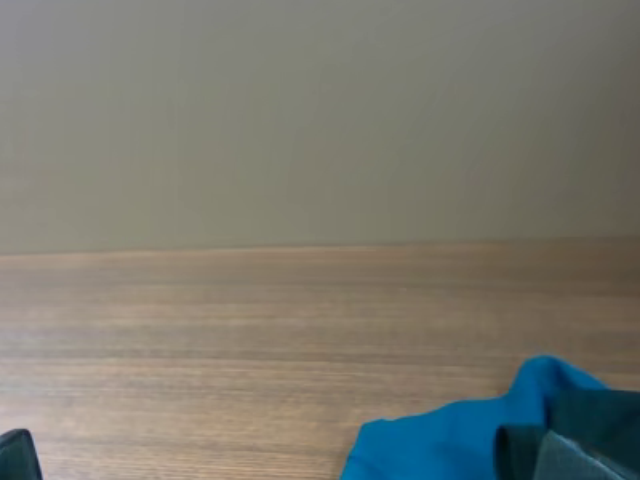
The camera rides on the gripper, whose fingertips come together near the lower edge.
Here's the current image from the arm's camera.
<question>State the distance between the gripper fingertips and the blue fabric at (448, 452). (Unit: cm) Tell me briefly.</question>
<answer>roughly 25.4cm</answer>
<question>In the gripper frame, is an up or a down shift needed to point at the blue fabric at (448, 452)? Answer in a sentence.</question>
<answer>It's down in the gripper's frame.</answer>
